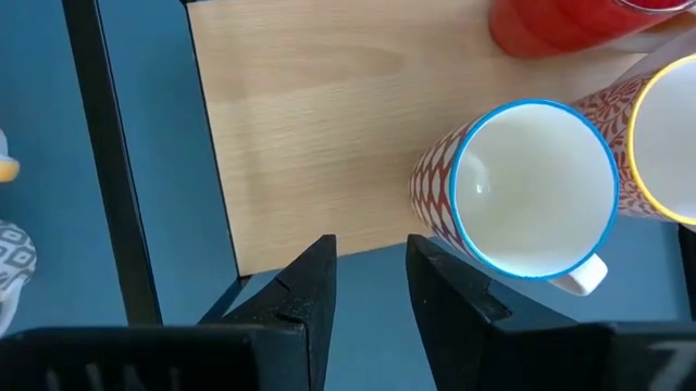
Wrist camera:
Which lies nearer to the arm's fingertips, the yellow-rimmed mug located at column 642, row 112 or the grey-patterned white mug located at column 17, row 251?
The yellow-rimmed mug.
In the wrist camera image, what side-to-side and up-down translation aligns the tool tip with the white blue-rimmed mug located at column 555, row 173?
Slide 9.4 cm to the right and 0.4 cm up.
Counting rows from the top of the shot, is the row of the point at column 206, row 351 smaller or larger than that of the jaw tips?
The row number is larger for the point at column 206, row 351.
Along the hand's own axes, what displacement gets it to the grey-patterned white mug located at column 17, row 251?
Using the gripper's own axes, the move from the fingertips to the grey-patterned white mug located at column 17, row 251 is 25.6 cm to the left, 7.6 cm down and 13.2 cm forward.
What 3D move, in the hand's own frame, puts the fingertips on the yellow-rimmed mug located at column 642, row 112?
In the end effector's own frame, reaching the yellow-rimmed mug located at column 642, row 112 takes a move of 13.4 cm to the right, 3.3 cm up and 7.9 cm forward.
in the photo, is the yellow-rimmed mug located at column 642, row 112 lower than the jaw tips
No.
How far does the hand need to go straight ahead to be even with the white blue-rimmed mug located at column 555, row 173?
It's 7.3 cm.
